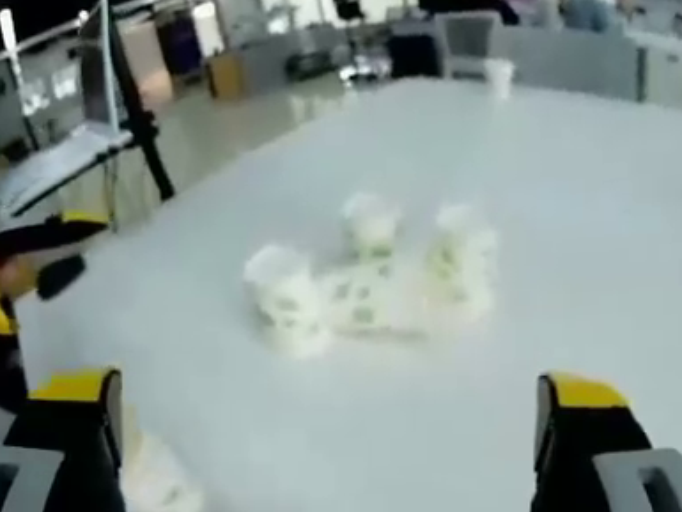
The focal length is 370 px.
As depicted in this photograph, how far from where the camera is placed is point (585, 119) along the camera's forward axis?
2.049 feet

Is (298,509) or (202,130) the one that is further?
(202,130)

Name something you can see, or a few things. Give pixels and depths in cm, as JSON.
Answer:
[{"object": "tripod", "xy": [126, 82], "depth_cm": 61.1}]

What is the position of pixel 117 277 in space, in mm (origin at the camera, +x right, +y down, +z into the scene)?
(-316, 38, 468)

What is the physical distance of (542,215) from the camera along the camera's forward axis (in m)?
0.409

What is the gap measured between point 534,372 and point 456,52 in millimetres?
2336

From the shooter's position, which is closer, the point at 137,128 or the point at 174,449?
the point at 174,449

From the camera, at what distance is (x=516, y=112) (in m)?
0.709

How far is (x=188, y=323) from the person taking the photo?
37.5 cm

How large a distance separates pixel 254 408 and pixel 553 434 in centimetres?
25.1

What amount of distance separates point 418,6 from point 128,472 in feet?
17.881

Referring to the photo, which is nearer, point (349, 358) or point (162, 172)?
point (349, 358)

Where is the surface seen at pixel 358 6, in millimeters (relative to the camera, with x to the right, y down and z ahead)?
(255, -3130, 3989)

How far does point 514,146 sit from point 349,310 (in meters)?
0.458

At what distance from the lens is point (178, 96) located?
5.090 m

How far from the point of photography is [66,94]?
4.238 meters

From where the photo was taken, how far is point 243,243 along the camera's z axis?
0.482 meters

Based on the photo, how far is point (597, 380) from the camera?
232 millimetres
